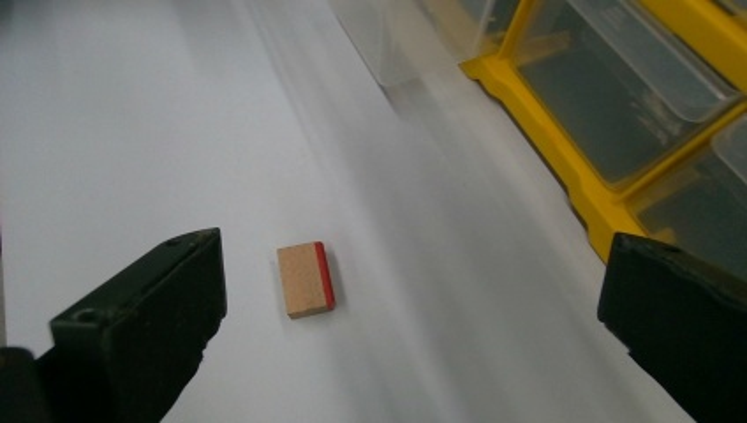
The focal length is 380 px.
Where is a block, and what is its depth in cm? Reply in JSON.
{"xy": [305, 281], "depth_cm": 19.7}
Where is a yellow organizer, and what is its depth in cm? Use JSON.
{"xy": [564, 166], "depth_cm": 23.3}
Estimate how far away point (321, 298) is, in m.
0.193
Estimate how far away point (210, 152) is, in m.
0.244
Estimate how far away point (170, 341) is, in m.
0.068
